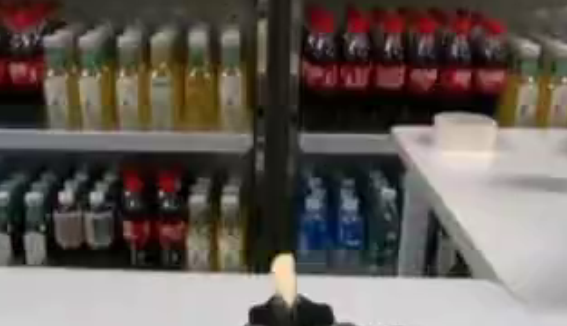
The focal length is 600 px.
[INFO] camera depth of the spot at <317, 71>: 1249 mm
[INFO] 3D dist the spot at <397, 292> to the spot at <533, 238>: 210 mm
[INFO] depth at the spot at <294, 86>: 1156 mm
